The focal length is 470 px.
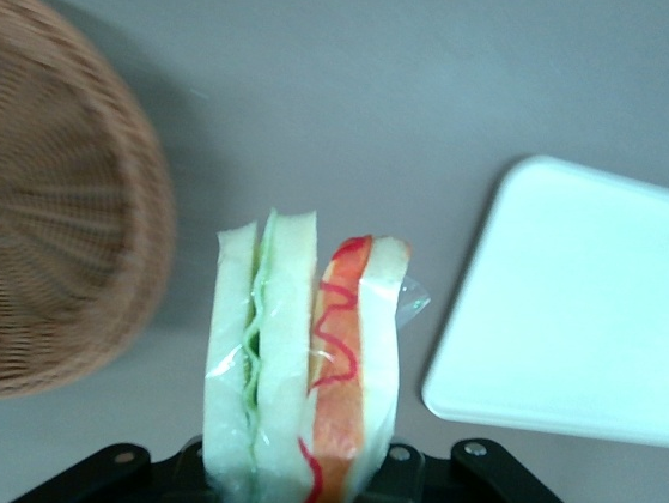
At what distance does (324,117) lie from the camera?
34.9 cm

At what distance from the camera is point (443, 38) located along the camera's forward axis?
0.34m

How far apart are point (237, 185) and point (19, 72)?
0.16m

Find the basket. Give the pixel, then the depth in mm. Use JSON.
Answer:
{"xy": [42, 220], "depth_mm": 337}

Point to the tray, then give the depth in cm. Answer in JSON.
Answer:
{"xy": [593, 316], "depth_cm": 44.8}

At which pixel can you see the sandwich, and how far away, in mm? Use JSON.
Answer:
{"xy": [303, 364], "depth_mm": 104}

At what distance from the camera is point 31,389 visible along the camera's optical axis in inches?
13.31

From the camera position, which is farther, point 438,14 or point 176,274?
point 176,274

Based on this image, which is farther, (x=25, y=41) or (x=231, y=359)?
(x=25, y=41)

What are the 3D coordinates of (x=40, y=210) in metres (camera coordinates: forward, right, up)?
(0.334, -0.213, 0.030)

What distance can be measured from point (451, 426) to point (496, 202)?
24.1 cm

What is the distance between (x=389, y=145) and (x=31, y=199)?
266 millimetres

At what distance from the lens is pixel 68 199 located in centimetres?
33.3

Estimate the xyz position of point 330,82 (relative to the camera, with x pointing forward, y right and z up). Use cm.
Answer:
(34.1, -0.3, 12.3)

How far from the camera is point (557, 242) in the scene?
0.41m

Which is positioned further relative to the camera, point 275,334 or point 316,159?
point 316,159

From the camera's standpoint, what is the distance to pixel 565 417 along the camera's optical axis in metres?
0.49

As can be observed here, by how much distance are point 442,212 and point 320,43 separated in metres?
0.16

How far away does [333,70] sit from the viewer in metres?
0.34

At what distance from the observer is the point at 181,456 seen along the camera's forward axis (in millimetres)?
111
